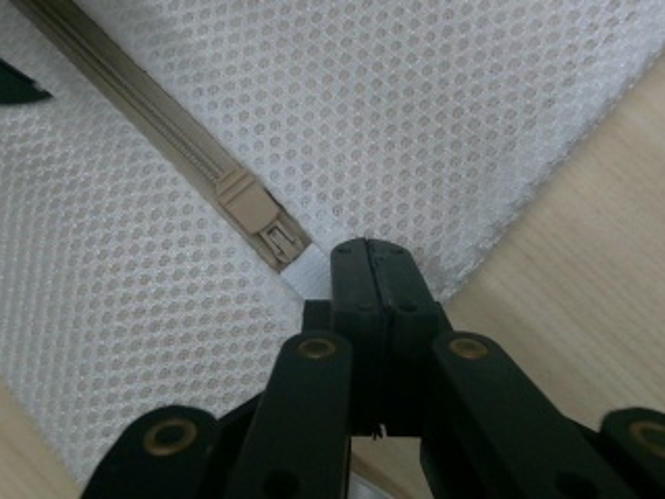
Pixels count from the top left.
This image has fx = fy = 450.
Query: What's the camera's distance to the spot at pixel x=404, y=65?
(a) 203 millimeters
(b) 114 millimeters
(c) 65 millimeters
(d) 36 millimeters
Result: (b) 114 millimeters
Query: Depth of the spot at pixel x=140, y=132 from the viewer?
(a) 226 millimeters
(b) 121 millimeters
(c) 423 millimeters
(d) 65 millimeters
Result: (b) 121 millimeters
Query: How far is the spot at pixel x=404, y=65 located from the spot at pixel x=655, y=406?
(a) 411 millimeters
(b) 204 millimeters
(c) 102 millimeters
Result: (c) 102 millimeters
